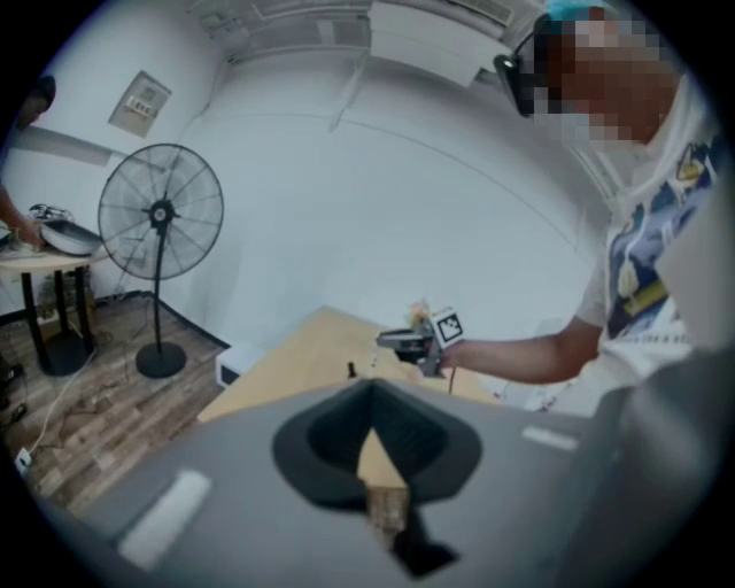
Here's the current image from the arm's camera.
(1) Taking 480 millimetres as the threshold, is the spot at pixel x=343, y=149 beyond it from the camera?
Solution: Yes.
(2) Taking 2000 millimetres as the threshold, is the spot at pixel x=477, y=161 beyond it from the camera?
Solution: No.
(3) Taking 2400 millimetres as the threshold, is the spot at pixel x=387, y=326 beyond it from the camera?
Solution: No.
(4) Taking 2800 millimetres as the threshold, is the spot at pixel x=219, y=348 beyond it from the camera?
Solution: No.
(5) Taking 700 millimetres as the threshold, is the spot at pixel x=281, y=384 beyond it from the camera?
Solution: No.
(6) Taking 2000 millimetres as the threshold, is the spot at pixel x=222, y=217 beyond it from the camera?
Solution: No.
